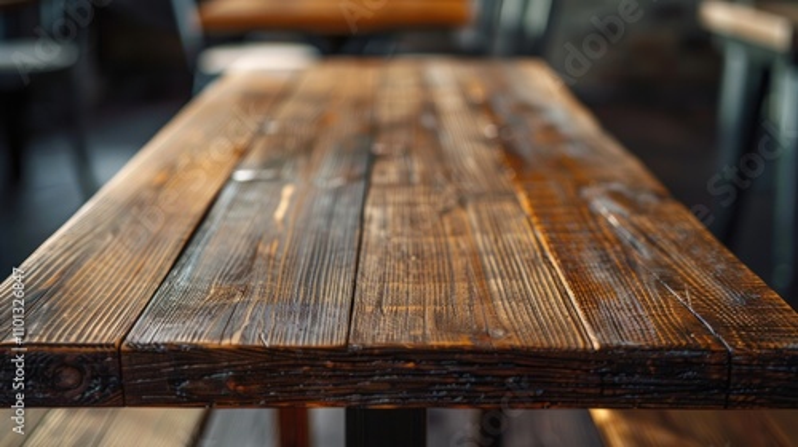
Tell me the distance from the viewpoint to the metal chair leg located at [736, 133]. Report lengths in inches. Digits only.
193.7
